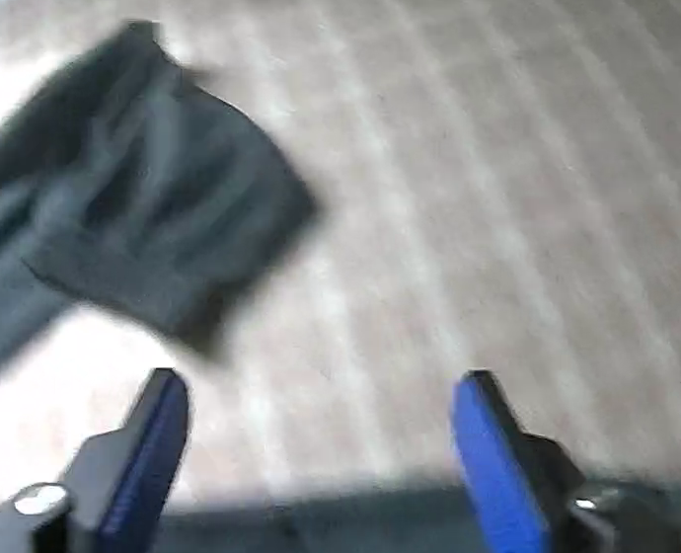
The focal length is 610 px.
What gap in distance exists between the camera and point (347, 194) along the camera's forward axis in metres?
0.312

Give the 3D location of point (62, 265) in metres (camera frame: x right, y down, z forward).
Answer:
(-0.149, -0.004, 0.303)

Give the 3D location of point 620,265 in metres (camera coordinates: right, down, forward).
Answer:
(0.140, -0.004, 0.282)

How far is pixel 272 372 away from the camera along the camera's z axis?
28.0cm

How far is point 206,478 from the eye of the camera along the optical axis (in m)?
0.264

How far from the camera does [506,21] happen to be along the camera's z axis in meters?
0.344

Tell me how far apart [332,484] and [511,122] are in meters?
0.209

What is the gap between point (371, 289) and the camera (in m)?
0.291

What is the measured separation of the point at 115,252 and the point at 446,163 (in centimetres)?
18.0

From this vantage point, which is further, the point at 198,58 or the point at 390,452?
the point at 198,58

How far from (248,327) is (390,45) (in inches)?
7.39

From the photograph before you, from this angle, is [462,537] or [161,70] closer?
[462,537]

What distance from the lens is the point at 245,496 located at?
259 millimetres

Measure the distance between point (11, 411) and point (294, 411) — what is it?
0.509 ft

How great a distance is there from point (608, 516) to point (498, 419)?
0.096 ft

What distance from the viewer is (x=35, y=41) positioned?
38.9cm

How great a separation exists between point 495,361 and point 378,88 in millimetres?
167

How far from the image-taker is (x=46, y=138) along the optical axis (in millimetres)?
318

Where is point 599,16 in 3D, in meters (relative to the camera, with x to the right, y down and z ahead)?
(0.169, -0.164, 0.339)

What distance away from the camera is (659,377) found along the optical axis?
0.261m
